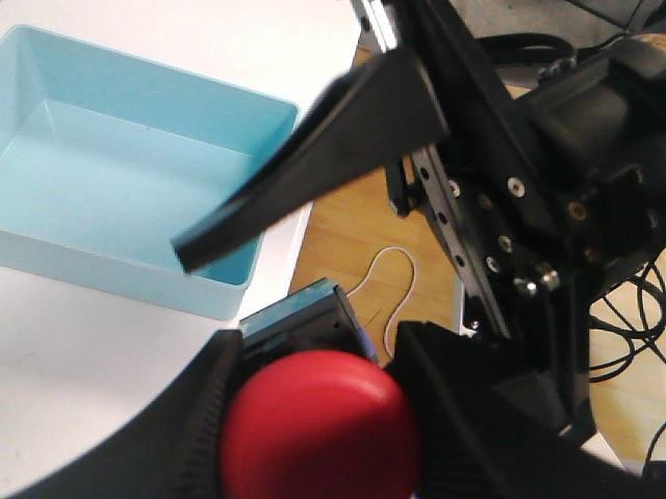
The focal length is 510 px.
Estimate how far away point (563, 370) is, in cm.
16.4
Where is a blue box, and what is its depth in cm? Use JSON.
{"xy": [123, 146], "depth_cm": 60.4}
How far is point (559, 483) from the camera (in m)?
0.065
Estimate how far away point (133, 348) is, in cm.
49.6
